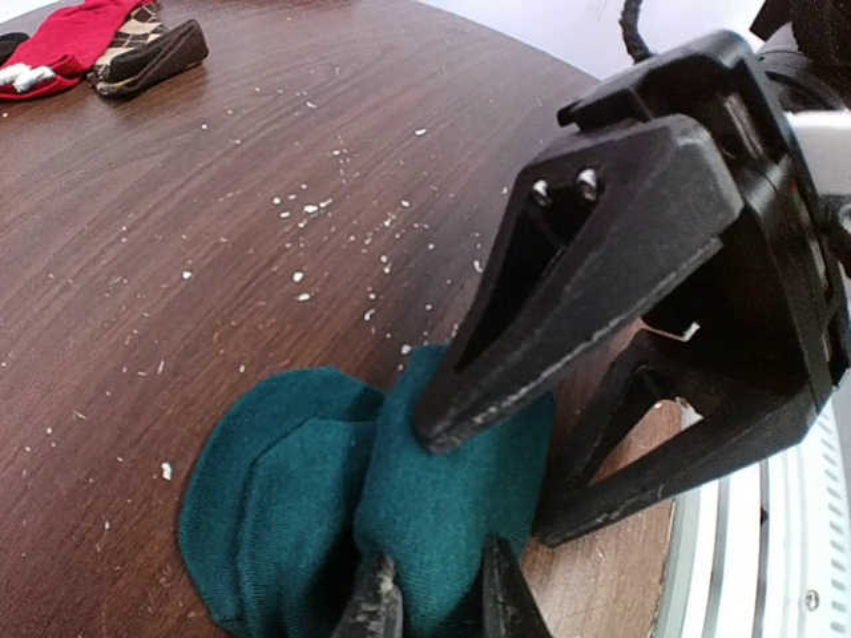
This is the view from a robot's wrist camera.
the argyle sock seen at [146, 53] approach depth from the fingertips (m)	0.180
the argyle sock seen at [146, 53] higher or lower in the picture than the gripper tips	higher
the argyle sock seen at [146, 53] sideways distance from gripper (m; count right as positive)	-0.179
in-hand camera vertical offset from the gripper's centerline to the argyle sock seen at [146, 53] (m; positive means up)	+0.157
